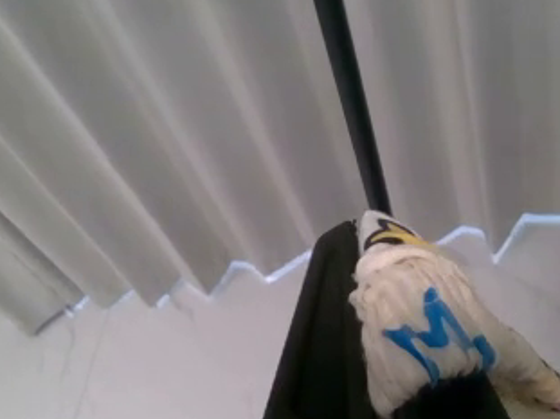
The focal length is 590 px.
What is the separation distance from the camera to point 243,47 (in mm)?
1144

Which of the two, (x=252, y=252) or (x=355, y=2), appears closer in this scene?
(x=355, y=2)

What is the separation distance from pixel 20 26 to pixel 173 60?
27.6 cm

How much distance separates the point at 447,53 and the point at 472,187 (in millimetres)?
366

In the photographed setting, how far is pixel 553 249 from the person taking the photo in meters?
1.361

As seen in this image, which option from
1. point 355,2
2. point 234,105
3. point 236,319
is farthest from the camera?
point 236,319

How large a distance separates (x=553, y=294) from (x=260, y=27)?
0.864 meters

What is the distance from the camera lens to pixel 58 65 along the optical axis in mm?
1168

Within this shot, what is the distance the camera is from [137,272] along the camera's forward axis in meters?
1.589

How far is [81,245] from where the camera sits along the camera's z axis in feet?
5.010

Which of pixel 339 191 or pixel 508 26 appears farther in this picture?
pixel 339 191

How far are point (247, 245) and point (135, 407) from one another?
0.493 meters

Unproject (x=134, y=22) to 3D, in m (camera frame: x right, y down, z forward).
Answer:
(-0.266, -0.342, 1.114)

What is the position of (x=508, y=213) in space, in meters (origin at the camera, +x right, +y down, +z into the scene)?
(0.550, 0.010, 1.376)

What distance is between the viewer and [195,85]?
1.214 m

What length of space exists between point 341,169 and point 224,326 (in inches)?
20.30

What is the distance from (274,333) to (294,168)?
16.52 inches

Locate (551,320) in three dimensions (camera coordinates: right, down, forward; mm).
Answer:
(605, 248, 1247)

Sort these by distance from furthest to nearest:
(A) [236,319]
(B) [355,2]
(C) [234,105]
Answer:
(A) [236,319] → (C) [234,105] → (B) [355,2]

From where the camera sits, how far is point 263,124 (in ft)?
4.170

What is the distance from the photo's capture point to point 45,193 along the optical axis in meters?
1.376

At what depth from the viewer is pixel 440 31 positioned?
107.8 centimetres

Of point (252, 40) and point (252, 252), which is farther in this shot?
point (252, 252)
